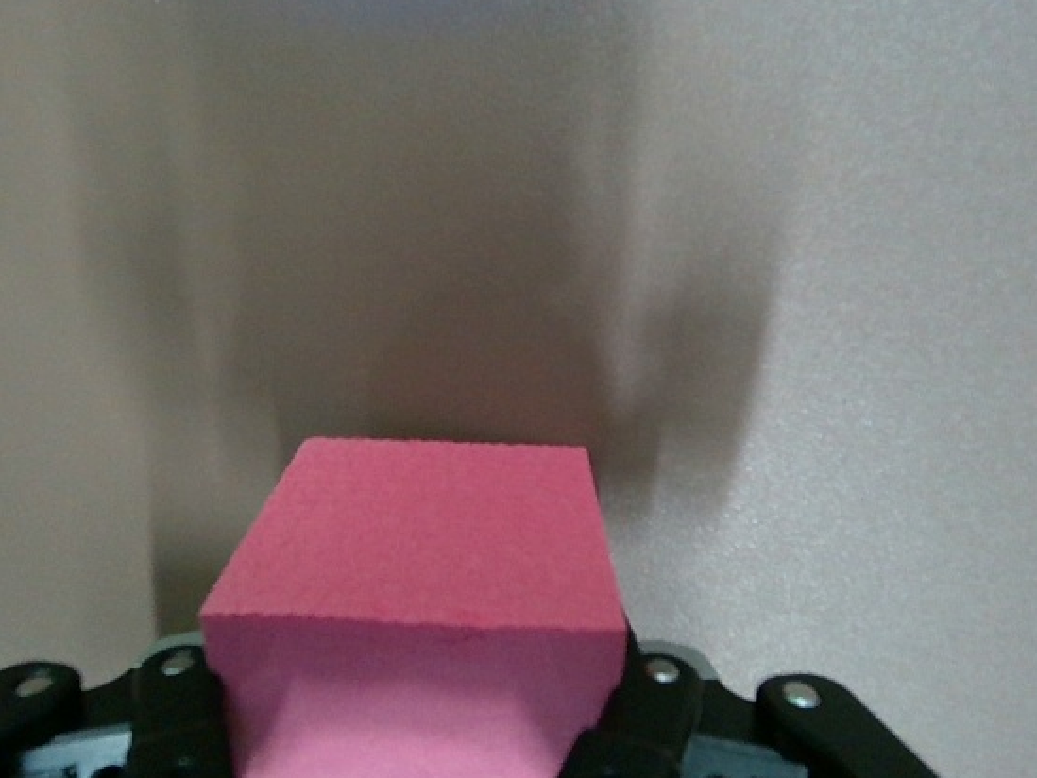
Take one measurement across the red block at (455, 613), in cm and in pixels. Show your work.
Real size: about 6.0 cm
Endpoints: (203, 613), (620, 613)
Size in pixels = 620 - 203 = 417 px
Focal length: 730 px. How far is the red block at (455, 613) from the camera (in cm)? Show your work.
Distance from the camera = focal length * real size / size in pixels = 730 * 6.0 / 417 = 10.5 cm
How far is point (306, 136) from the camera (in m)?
0.147
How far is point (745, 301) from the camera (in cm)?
13.9
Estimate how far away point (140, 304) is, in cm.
16.4
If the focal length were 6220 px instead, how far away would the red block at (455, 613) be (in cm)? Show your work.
Distance from the camera = focal length * real size / size in pixels = 6220 * 6.0 / 417 = 89.5 cm
